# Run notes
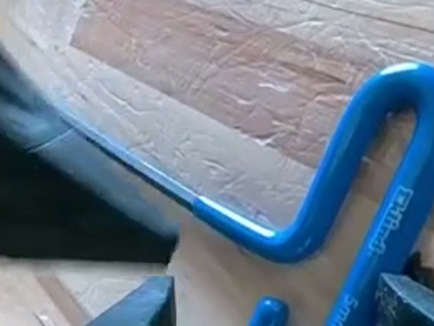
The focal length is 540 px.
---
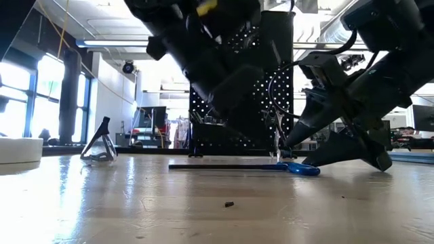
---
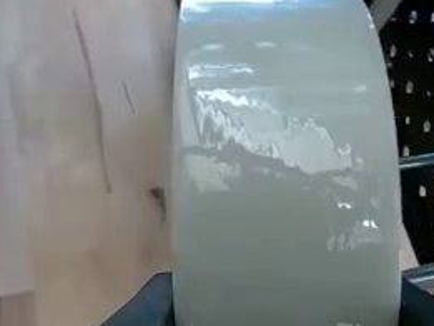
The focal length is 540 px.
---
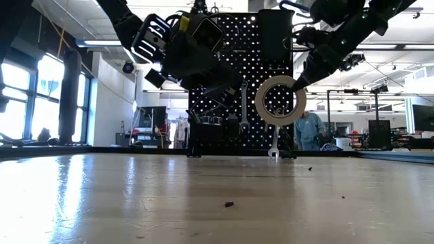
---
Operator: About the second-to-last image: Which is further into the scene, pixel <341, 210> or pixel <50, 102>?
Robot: pixel <50, 102>
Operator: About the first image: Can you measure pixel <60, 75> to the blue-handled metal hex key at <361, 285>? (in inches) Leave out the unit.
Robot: 5.6
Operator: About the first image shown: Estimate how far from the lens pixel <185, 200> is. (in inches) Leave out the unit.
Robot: 6.0
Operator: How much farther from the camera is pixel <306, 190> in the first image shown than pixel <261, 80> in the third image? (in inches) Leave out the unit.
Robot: 1.5
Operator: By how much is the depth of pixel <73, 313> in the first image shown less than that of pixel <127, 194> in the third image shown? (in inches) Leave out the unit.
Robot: 4.7
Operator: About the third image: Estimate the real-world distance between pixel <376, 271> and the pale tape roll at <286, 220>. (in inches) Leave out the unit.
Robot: 0.6
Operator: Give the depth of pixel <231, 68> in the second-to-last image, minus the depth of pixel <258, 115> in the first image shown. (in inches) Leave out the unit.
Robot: -2.0
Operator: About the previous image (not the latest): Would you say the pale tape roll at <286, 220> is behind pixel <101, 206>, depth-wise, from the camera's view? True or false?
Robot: False.
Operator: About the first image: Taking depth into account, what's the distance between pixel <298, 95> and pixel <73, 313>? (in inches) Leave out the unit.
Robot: 4.0
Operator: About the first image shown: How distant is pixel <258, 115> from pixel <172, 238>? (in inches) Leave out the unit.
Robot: 1.8
